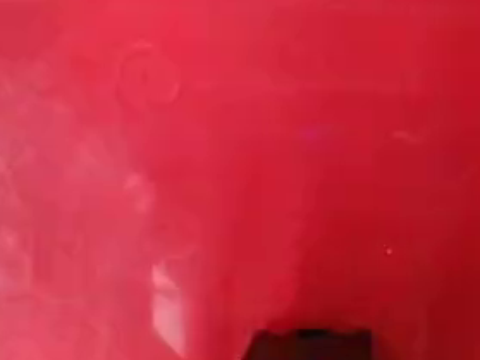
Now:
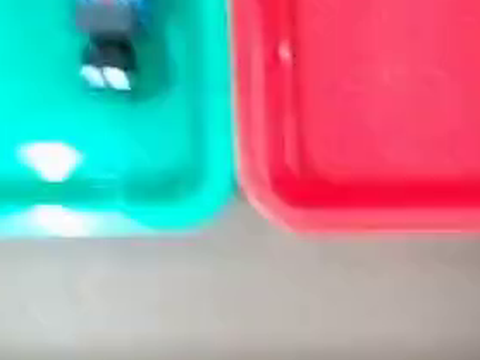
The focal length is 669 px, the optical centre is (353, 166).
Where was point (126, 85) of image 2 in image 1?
out of view
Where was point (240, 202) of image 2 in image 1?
out of view
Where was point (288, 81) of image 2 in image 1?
out of view
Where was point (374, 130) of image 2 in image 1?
out of view
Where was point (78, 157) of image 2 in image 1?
out of view
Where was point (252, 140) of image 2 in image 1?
out of view
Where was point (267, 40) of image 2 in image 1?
out of view
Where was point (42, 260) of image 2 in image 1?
out of view
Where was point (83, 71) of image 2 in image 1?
out of view
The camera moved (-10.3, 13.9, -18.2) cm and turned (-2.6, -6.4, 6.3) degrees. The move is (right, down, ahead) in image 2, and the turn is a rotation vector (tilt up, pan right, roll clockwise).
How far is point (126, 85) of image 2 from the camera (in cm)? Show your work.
Same point in image 1: out of view, so can't triangulate
Depth by eye ≈ 35.4 cm
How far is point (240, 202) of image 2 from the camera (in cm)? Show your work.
Same point in image 1: out of view, so can't triangulate
Depth by eye ≈ 38.4 cm
